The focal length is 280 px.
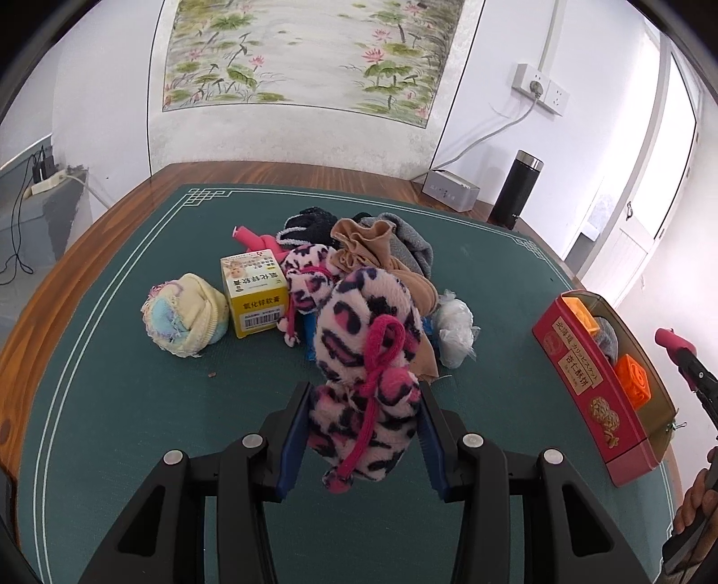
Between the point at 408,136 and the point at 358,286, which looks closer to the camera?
the point at 358,286

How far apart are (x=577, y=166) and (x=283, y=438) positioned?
1015mm

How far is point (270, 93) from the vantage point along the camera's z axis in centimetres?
43.0

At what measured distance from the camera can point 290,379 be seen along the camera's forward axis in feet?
0.623

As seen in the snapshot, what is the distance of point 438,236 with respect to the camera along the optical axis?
413 millimetres

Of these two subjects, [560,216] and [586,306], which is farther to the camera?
[560,216]

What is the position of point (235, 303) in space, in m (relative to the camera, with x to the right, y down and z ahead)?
(-0.089, -0.009, 0.177)

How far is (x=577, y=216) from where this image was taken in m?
0.724

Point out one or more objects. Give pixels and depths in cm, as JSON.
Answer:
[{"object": "black flask", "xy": [514, 188], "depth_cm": 52.0}, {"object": "yellow box", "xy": [256, 291], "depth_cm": 18.2}, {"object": "small grey box", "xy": [451, 190], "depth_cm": 52.6}, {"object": "white wad", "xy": [455, 325], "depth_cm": 21.5}, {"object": "tan stocking", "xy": [373, 250], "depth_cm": 18.1}, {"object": "pastel rolled sock", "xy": [184, 315], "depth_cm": 15.6}]

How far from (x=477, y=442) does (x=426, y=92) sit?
680mm

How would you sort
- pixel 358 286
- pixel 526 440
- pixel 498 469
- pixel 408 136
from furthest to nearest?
pixel 408 136, pixel 526 440, pixel 358 286, pixel 498 469

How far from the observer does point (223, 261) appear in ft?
0.641

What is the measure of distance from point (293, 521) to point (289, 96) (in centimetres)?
68.9

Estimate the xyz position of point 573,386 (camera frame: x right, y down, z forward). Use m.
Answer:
(0.234, 0.078, 0.235)

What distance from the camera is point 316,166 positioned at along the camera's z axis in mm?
561

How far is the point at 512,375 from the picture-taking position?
0.239 metres

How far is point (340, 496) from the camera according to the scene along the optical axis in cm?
14.1

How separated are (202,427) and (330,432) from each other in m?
0.109
